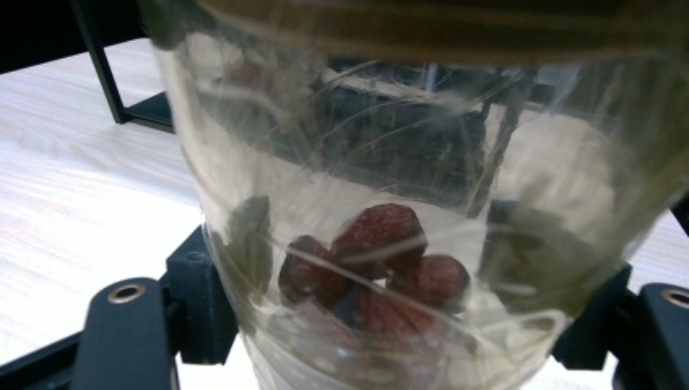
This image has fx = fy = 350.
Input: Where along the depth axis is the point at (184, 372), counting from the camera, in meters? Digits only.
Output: 0.184
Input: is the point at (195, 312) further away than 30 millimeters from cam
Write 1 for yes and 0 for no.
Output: 1
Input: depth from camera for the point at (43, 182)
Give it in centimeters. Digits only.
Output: 30.0
